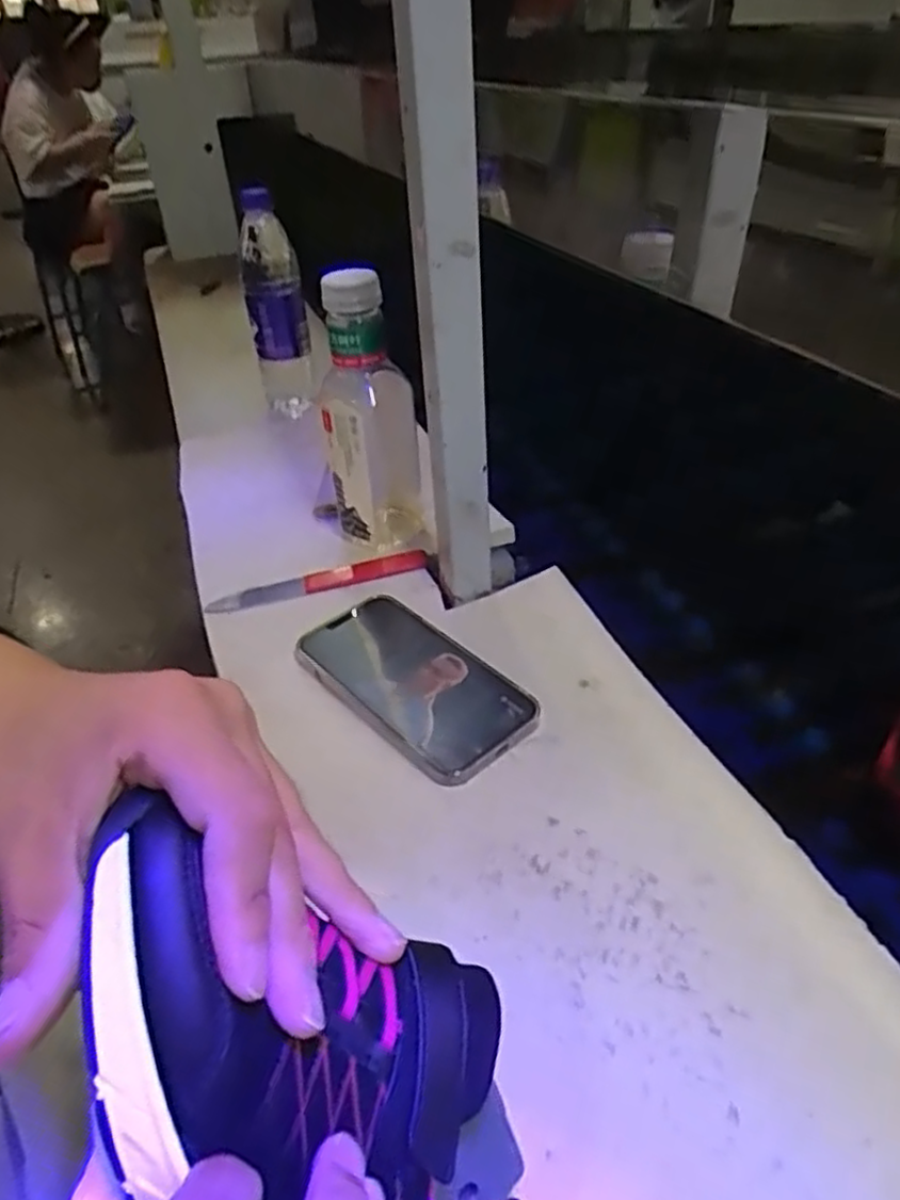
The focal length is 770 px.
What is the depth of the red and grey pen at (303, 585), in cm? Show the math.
Edges: (204, 609), (430, 556)
Actual span across the line of sight: about 18.0 cm
Span in the image = sqrt((430 - 204)^2 + (609 - 556)^2) = 232 px
Distance from the camera = focal length * actual span / span in the image = 770 * 18.0 / 232 = 59.7 cm
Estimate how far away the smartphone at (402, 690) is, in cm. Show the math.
Edges: (333, 618), (499, 757)
Actual span across the line of sight: about 13.9 cm
Span in the image = sqrt((499 - 333)^2 + (757 - 618)^2) = 217 px
Distance from the camera = focal length * actual span / span in the image = 770 * 13.9 / 217 = 49.3 cm
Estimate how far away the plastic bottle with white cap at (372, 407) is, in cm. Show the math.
Edges: (350, 267), (383, 549)
Actual span across the line of sight: about 21.3 cm
Span in the image = sqrt((383 - 350)^2 + (549 - 267)^2) = 284 px
Distance from the camera = focal length * actual span / span in the image = 770 * 21.3 / 284 = 57.8 cm
